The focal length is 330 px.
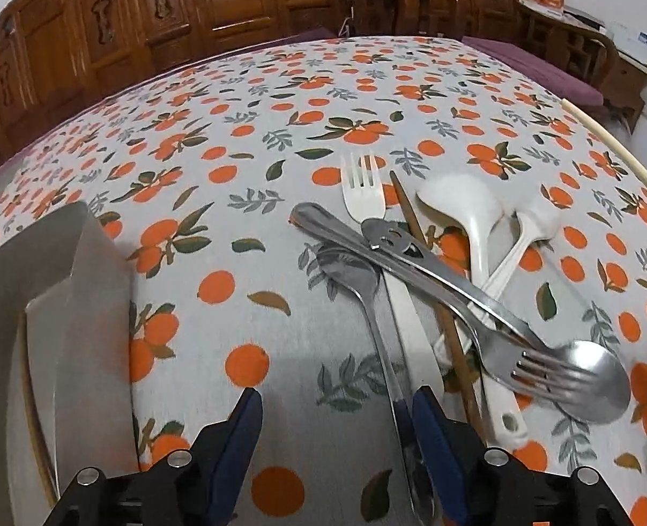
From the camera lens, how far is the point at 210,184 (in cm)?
22.5

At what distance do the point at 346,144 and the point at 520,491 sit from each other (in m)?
0.242

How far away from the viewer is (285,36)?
0.951 metres

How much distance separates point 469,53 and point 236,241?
547 millimetres

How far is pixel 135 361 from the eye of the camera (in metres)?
0.144

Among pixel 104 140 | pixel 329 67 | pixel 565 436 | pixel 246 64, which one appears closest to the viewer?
pixel 565 436

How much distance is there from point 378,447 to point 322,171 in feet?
0.576

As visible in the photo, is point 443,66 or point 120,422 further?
point 443,66

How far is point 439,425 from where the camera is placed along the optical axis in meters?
0.086

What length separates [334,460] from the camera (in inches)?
4.38

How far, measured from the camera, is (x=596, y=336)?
13.2cm

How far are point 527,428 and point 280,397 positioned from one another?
0.343 feet

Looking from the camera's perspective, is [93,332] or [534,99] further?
[534,99]

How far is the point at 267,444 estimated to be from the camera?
0.117 meters

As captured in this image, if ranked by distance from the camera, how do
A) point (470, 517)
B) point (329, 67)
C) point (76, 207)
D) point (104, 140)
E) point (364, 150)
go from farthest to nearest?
point (329, 67) > point (104, 140) > point (364, 150) > point (76, 207) > point (470, 517)

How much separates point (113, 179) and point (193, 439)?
25.2cm

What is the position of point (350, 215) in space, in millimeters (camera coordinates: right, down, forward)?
(16, -28, 194)

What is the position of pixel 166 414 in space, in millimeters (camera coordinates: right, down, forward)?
(-73, 66, 126)

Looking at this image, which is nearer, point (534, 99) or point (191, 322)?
point (191, 322)

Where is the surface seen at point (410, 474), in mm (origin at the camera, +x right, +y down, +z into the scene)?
(34, 81, 105)

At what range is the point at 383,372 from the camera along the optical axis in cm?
13.3

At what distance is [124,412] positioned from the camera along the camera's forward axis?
0.120 meters

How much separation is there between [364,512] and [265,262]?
5.14 inches
